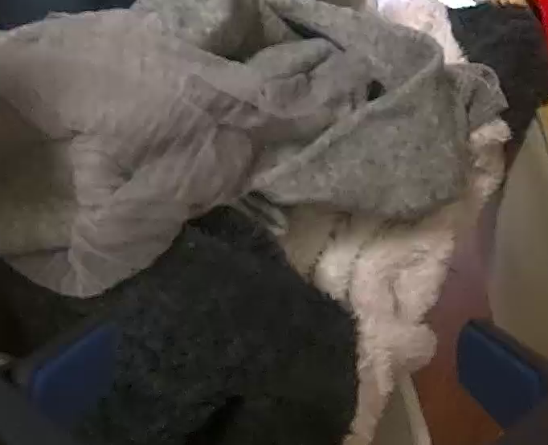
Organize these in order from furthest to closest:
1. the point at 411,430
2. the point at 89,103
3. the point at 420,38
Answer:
the point at 411,430 → the point at 420,38 → the point at 89,103

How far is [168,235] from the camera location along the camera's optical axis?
0.264m

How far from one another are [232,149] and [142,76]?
2.11 inches

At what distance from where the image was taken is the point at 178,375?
26.4 cm

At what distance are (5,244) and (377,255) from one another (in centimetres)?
21.0

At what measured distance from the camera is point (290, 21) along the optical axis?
1.083 feet

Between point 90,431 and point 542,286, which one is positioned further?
point 542,286

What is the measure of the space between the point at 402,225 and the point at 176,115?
16.1 centimetres

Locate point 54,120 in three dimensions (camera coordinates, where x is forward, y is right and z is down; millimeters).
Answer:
(245, -97, -44)

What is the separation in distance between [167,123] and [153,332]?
94 millimetres

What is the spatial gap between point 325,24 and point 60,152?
16.3cm

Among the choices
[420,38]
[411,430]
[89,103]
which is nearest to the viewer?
[89,103]

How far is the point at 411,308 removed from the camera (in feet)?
1.201

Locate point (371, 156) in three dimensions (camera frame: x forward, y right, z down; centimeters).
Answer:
(31.0, 5.1, -3.5)

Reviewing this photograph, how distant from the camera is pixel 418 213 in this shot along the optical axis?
328 mm

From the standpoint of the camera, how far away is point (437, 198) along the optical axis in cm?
32.3

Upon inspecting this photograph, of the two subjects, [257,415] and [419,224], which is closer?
[257,415]

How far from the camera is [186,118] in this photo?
0.257 meters

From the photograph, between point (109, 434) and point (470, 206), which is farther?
point (470, 206)

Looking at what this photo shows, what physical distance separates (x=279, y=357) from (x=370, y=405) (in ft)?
0.197

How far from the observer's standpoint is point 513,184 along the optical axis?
1.254 ft

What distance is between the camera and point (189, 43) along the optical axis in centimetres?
27.1

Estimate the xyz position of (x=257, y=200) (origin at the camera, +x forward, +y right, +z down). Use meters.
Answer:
(0.295, -0.008, -0.011)
